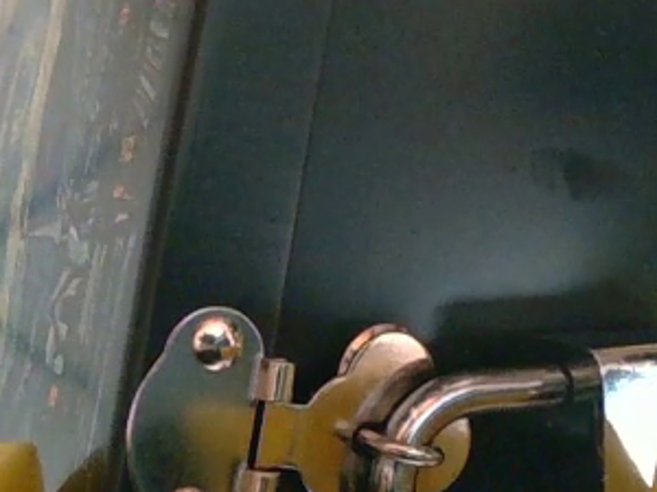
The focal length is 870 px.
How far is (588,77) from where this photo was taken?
0.417 feet

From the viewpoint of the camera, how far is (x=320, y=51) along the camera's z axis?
0.11 meters

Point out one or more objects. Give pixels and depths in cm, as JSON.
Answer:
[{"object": "hasp", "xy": [211, 429], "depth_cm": 9.5}, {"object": "black box", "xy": [513, 36], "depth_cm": 12.1}]

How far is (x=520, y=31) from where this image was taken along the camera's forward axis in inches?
4.79

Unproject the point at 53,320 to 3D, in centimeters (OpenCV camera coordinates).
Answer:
(-3.8, 1.0, 12.2)

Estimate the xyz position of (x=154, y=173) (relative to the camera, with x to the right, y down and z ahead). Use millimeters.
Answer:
(-20, -8, 97)

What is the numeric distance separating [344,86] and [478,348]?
0.130 ft

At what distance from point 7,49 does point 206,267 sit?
5.91 inches

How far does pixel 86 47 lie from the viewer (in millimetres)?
141

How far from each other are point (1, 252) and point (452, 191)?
3.90 inches

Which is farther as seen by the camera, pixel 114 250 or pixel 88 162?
pixel 88 162

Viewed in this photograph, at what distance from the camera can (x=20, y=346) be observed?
0.449ft

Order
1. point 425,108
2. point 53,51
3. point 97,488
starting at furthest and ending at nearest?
point 53,51, point 425,108, point 97,488

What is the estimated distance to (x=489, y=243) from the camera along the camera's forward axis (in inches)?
4.68

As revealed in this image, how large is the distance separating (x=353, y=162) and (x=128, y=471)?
45 mm

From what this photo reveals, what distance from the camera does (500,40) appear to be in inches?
4.72

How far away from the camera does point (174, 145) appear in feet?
0.32

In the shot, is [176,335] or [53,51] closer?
[176,335]
